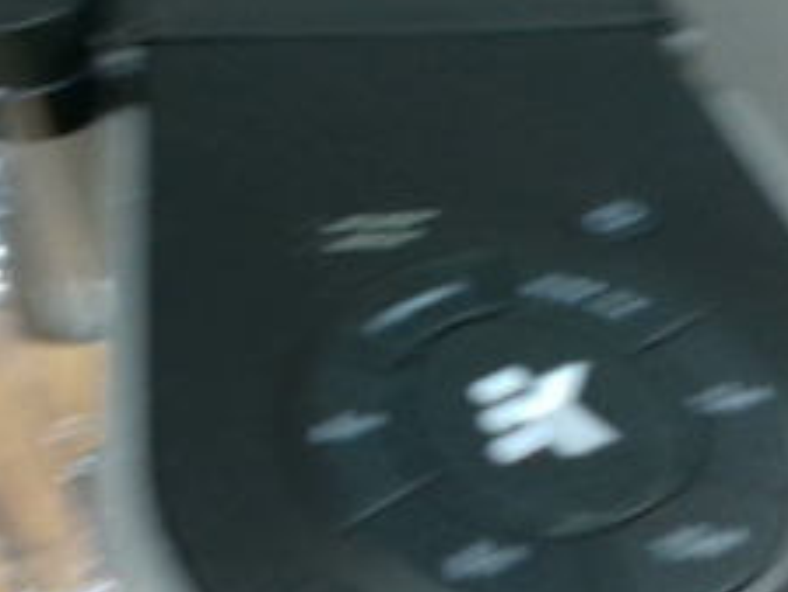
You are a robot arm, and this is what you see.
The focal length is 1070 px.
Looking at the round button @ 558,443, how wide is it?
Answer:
36 millimeters
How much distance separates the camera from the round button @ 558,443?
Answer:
140 millimeters or so.
